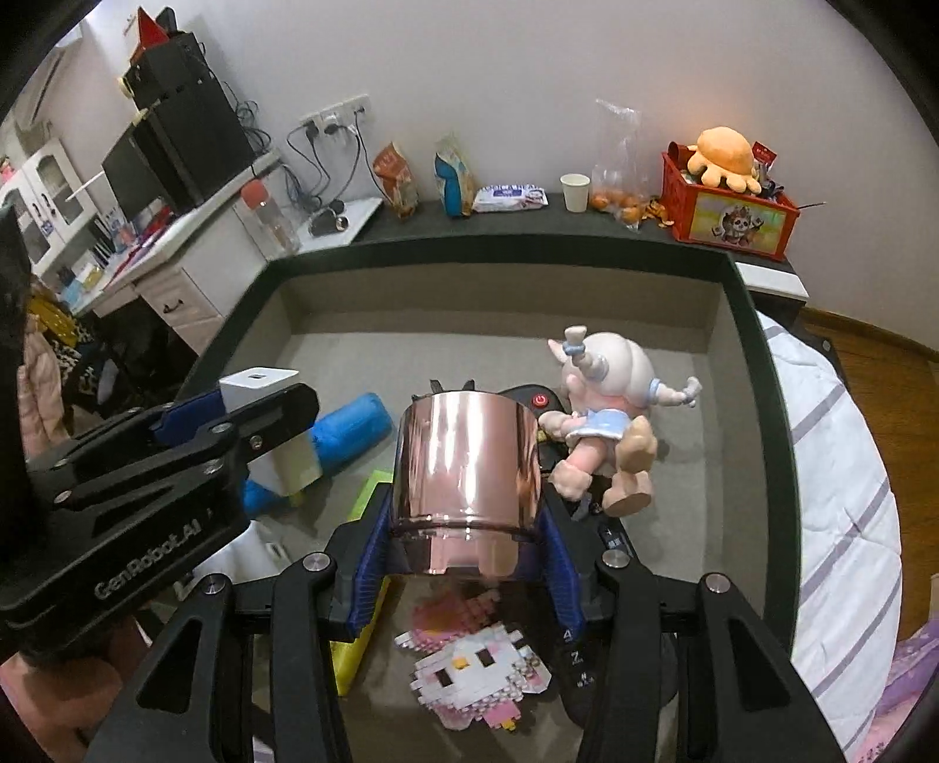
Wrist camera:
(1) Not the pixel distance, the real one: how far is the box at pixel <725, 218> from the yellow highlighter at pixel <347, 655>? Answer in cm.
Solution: I get 94.2 cm.
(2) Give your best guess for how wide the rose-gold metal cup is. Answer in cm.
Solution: Maybe 4.2 cm.
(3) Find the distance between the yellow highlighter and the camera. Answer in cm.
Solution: Depth: 11.0 cm.
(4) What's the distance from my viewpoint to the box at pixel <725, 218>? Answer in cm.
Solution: It's roughly 57.7 cm from the lens.
